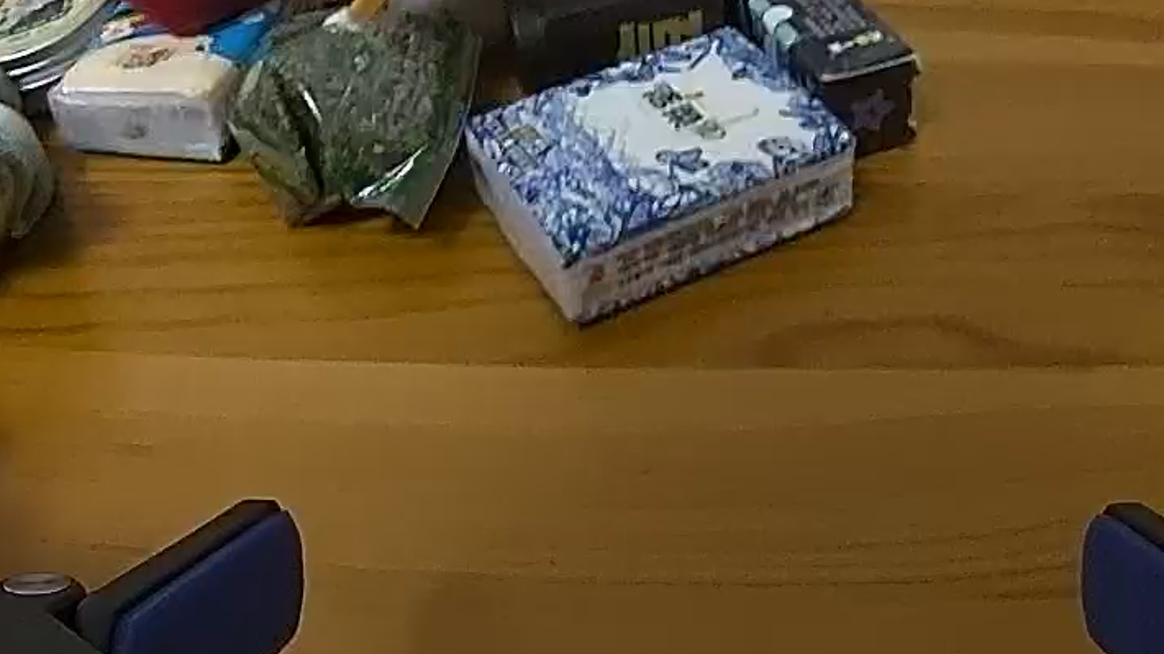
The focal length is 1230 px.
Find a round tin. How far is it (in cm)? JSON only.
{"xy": [28, 22], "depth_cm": 28.2}
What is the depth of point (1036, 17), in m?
0.304
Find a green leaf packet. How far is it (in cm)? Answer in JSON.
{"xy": [361, 112], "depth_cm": 23.5}
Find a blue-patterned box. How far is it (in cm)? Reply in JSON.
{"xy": [672, 161], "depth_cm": 22.9}
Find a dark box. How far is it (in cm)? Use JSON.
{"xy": [615, 5], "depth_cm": 25.5}
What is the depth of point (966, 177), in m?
0.258
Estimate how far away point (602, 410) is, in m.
0.215
